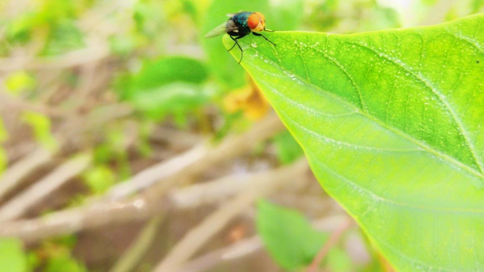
**Question:** How far does the fly near (242, 28) lie from the point of view of this shot?
**Answer:** approximately 76mm

**Question:** I want to know how far point (463, 129) is from the camera.
**Answer:** approximately 61mm

**Question:** Work out how far the fly near (242, 28) is from point (351, 47).
**Answer:** approximately 23mm

**Question:** what depth is point (411, 159) at
**Answer:** approximately 62mm

